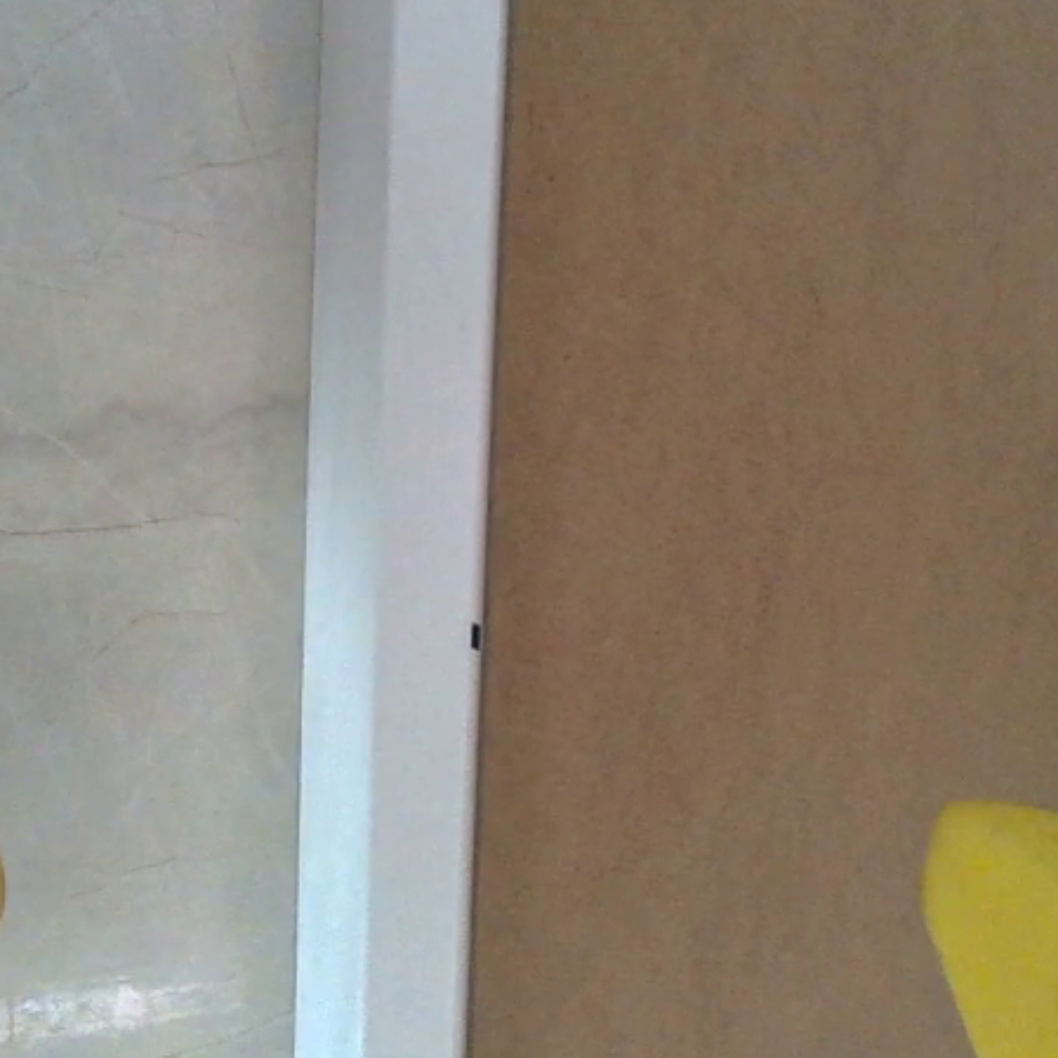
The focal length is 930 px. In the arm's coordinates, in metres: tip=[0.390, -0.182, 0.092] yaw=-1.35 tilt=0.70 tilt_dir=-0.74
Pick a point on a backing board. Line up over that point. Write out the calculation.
Backing board: at (844, 406)
Spot straight below the gripper: (210, 691)
Offset right in the picture ≈ 0.133 m
Offset up in the picture ≈ 0.047 m
Picture right, in the arm's axes = (cos(yaw), sin(yaw)) = (cos(-1.35), sin(-1.35)) = (0.219, -0.976)
Picture up, in the arm's axes = (-sin(yaw), cos(yaw)) = (0.976, 0.219)
Move = offset right · picture right + offset up · picture up = 0.133 · (0.219, -0.976) + 0.047 · (0.976, 0.219) = (0.075, -0.120) m
New position = tip + move = (0.390, -0.182) + (0.075, -0.120) = (0.465, -0.302) m
Distance to move = √(0.075² + (-0.120)²) = 0.142 m
Lined up before moving (within 0.02 m)? 0.142 ≥ 0.02, so no
